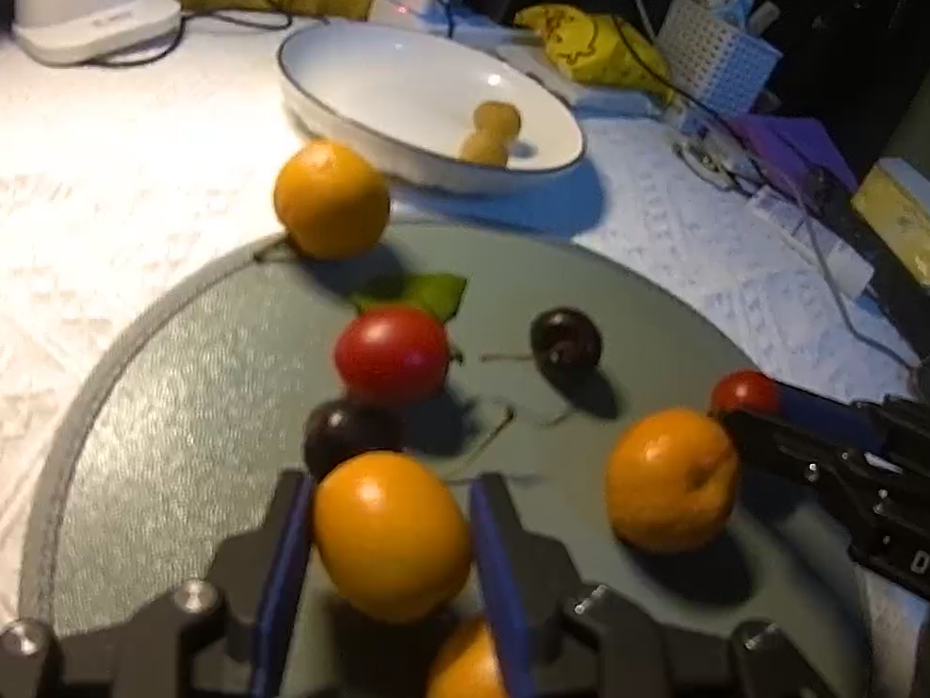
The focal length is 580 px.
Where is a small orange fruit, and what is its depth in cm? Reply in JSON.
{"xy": [390, 536], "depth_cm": 10.6}
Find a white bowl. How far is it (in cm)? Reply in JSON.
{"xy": [355, 69], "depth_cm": 32.7}
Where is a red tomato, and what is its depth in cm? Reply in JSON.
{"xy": [746, 391], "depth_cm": 17.9}
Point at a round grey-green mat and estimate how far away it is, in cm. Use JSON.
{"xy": [657, 324], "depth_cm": 25.0}
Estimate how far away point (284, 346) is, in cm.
18.4
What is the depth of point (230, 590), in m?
0.083
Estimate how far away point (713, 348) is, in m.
0.251
